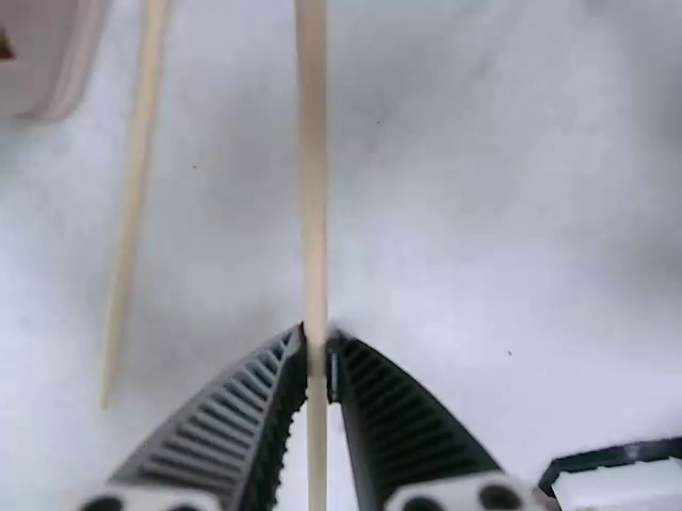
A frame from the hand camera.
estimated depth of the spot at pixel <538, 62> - 0.138m
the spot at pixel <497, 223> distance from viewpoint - 0.162m
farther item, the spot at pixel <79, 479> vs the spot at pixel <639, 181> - the spot at pixel <79, 479>
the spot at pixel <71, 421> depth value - 0.201m
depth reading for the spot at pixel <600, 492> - 0.203m
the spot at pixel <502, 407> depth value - 0.196m
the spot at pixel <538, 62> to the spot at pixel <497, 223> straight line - 0.050m
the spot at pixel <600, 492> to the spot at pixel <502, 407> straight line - 0.059m
